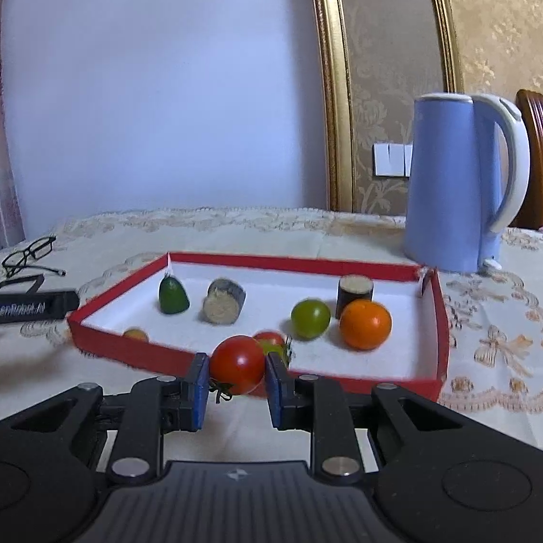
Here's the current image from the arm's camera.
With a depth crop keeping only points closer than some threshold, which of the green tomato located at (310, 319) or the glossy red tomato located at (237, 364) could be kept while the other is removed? The glossy red tomato
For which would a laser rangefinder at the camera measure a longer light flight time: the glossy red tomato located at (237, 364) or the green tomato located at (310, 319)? The green tomato
